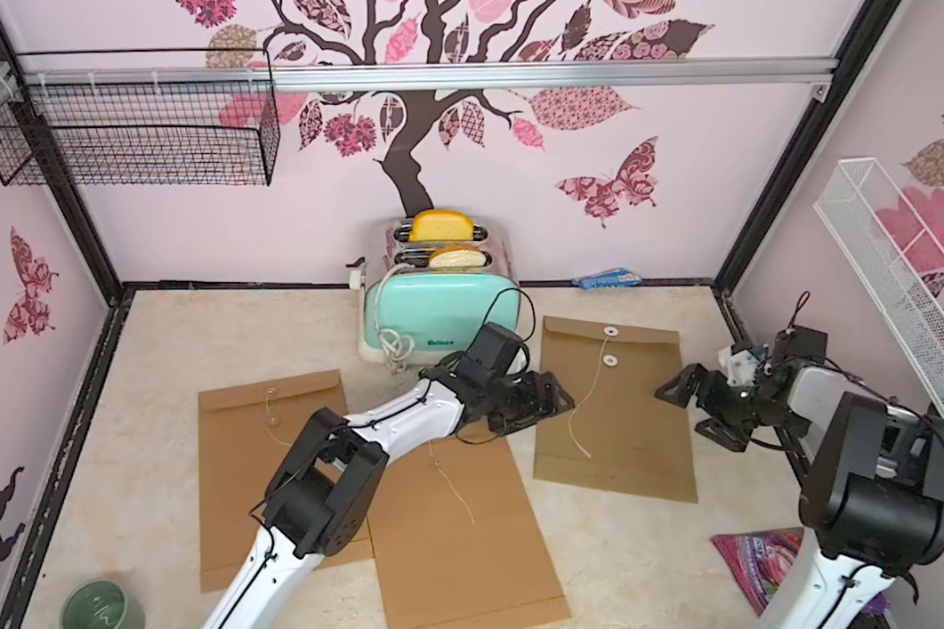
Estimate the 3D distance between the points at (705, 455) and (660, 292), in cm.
35.2
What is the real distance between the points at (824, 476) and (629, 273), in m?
0.724
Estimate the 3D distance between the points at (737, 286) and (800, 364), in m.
0.570
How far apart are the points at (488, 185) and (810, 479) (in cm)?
70.1
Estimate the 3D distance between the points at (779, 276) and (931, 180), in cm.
37.5
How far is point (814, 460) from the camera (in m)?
0.592
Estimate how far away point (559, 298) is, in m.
1.226
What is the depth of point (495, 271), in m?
1.003
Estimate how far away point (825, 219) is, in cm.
93.0
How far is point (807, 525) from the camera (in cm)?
56.5
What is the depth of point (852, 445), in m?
0.551
